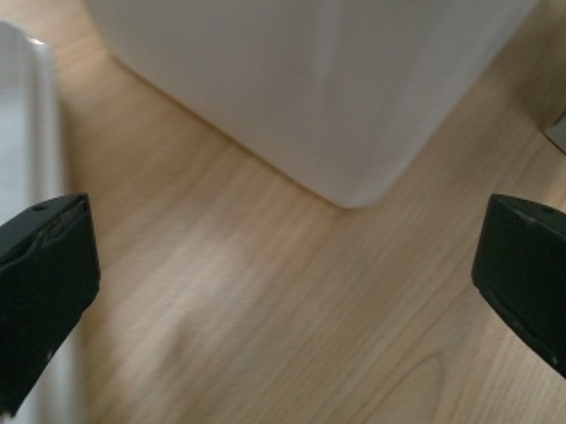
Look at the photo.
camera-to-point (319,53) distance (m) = 0.108
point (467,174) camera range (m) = 0.175
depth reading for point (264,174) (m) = 0.169
